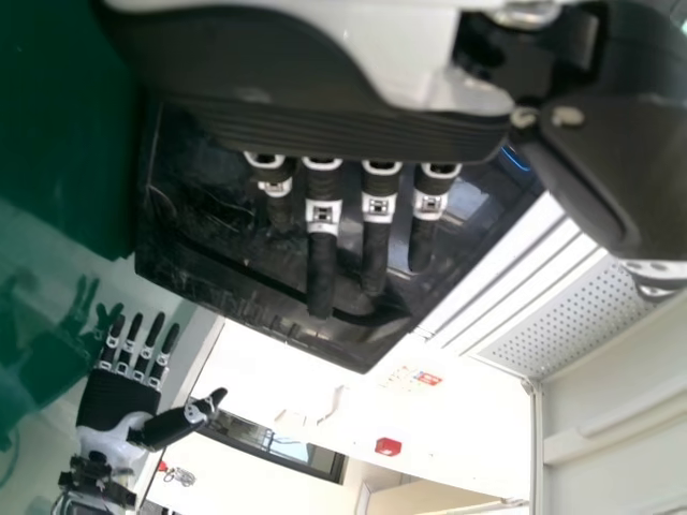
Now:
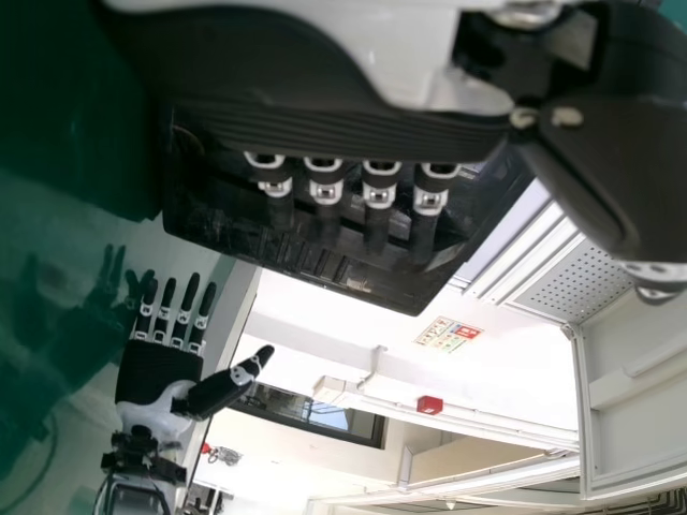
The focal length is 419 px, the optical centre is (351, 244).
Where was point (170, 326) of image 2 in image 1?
[133, 359]
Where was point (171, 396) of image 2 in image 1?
[128, 426]
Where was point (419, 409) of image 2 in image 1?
[377, 450]
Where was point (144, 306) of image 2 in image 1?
[110, 338]
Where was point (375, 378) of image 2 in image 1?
[335, 416]
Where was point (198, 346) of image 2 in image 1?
[157, 381]
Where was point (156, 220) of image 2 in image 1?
[128, 260]
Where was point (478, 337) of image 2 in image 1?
[439, 384]
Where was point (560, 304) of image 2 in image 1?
[521, 360]
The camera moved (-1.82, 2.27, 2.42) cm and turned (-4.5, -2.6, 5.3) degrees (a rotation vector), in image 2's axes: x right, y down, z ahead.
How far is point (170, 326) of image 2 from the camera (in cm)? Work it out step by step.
In image 1: (133, 359)
Lens distortion: too large to triangulate
Estimated depth ≈ 38.5 cm
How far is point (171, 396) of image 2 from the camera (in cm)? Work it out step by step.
In image 1: (128, 426)
Lens distortion: too large to triangulate
Estimated depth ≈ 33.6 cm
